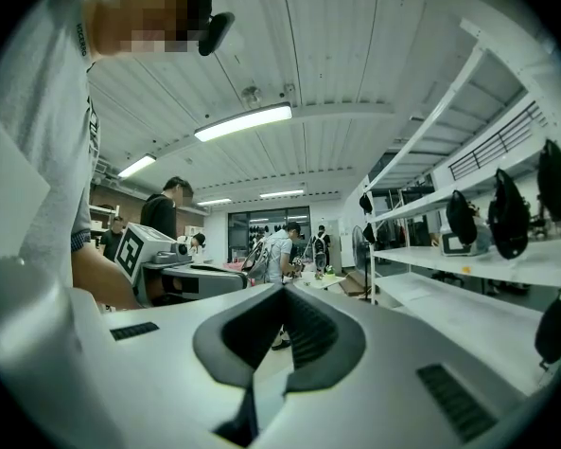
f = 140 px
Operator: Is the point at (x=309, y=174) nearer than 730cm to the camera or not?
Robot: Yes.
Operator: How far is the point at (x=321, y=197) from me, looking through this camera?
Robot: That's 485.9cm.
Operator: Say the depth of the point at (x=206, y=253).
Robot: 525.5cm or so.
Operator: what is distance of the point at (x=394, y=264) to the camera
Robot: The point at (x=394, y=264) sits about 351.5cm away.
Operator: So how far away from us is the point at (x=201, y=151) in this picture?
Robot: Estimated at 222.1cm.
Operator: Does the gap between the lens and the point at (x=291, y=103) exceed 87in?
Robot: No.
